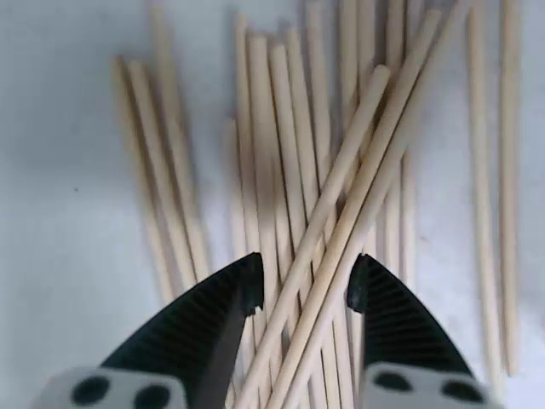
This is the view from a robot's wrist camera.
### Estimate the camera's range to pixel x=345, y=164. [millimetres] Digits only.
142

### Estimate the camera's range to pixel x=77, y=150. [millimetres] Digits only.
136

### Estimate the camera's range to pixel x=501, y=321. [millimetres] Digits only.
172

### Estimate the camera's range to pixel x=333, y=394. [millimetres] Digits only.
177

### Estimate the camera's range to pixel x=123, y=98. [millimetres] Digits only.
130

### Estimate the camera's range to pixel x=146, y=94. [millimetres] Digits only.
130

